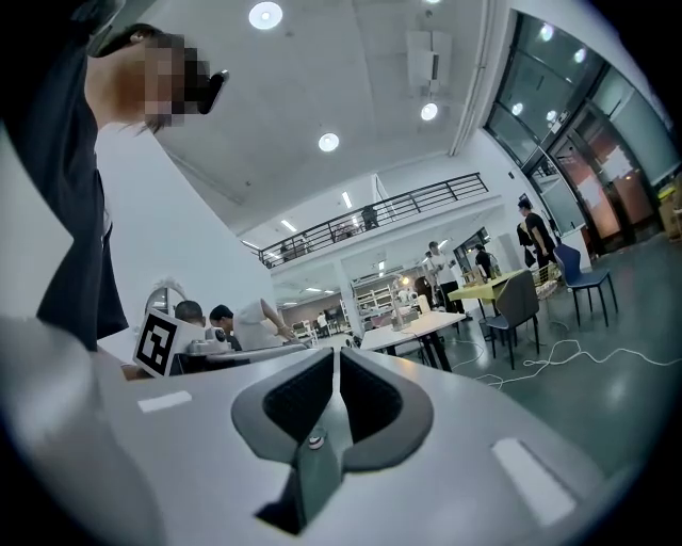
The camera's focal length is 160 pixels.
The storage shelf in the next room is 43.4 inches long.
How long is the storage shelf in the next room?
43.4 inches
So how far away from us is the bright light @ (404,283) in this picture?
123 cm.
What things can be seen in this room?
There are gripper jaws, tables, chairs, several people, a black and white marker, a white cable on the floor, a railed balcony and glass doors.
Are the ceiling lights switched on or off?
The ceiling lights are switched on.
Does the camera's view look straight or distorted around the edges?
It is a wide fisheye view, with curved distortion and dark corners.
